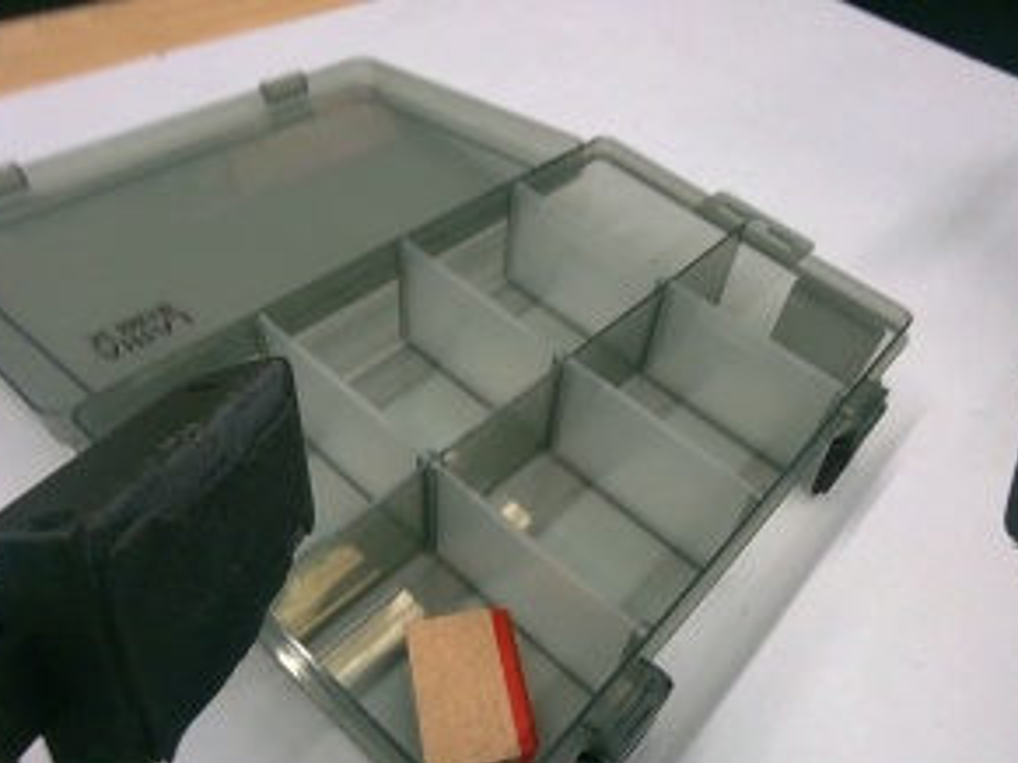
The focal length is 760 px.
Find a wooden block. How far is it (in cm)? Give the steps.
Location: (474, 708)
Edge pixels: (418, 707), (524, 688)
Size in the image = √((524 − 418)² + (707 − 688)²) = 108 px
Actual size ≈ 2.3 cm
Distance = focal length × actual size ÷ size in the image = 760 × 2.3 ÷ 108 = 16.2 cm
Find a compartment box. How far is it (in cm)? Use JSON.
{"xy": [585, 355], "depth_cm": 21.3}
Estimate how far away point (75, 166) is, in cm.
27.4
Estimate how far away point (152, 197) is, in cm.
27.6
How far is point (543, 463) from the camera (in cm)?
23.0
